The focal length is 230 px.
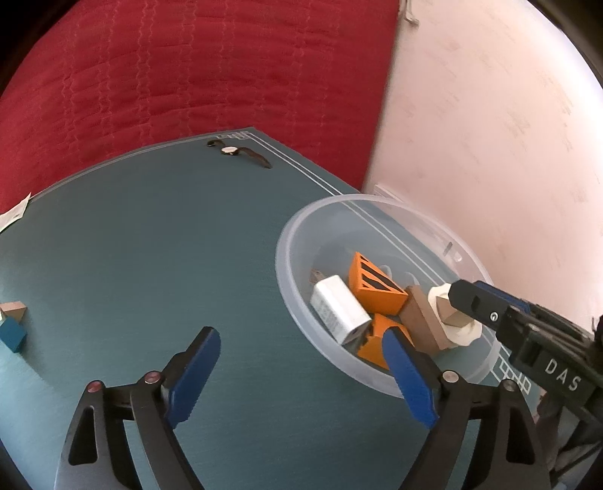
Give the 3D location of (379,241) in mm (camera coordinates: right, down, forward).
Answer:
(87, -27, 258)

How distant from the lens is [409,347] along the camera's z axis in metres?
0.089

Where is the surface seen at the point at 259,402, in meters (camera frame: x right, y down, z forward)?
(-0.028, 0.086, 0.127)

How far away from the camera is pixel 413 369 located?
0.249ft

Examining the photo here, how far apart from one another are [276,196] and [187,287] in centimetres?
17.2

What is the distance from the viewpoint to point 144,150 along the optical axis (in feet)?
1.267

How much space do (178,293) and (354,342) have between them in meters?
0.145

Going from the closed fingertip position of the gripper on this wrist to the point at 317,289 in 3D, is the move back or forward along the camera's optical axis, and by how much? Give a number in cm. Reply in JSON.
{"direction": "forward", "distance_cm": 3.2}

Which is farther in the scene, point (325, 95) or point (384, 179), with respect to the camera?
point (384, 179)

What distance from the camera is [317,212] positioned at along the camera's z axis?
0.732 feet

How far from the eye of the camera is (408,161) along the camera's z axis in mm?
730

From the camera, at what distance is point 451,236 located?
240mm

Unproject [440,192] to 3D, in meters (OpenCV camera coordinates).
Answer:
(0.463, -0.249, 0.666)

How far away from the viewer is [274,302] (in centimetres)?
18.3

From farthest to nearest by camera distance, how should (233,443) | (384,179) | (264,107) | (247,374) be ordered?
(384,179) > (264,107) > (247,374) > (233,443)

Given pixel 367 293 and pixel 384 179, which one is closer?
pixel 367 293

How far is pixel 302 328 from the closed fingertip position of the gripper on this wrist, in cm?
0.5

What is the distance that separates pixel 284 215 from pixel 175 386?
0.753 feet

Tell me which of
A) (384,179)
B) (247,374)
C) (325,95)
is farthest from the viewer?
(384,179)

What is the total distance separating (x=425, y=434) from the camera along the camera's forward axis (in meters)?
0.117

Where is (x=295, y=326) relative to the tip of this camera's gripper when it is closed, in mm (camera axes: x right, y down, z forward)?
(-6, 11, 39)

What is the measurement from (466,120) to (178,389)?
0.838 metres

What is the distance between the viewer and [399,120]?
688mm

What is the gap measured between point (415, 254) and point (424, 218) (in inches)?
1.86

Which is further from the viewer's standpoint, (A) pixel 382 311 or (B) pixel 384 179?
(B) pixel 384 179

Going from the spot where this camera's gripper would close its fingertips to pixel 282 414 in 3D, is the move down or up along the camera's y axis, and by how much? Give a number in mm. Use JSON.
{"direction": "down", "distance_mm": 58}

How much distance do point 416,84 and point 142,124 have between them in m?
0.845
